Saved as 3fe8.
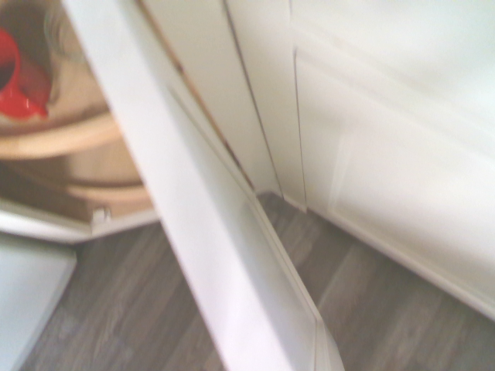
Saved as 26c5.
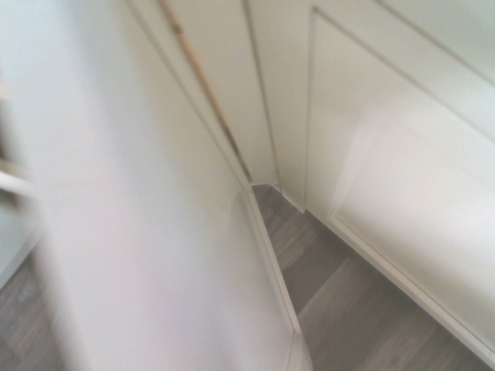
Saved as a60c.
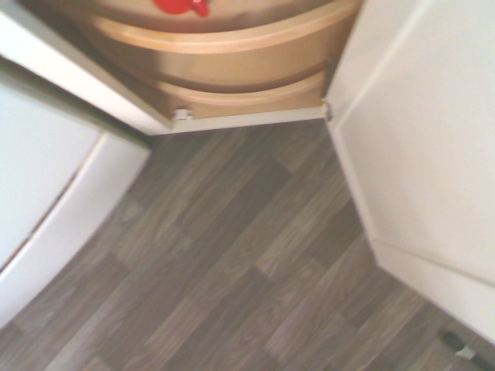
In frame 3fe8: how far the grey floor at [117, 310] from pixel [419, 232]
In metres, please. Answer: 0.647 m
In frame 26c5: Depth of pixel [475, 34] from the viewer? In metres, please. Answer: 0.181 m
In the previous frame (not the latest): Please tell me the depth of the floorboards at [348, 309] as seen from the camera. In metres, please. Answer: 0.847 m
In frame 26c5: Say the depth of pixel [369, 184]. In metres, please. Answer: 0.448 m
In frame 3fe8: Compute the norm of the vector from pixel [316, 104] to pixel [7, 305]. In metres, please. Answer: 0.662 m
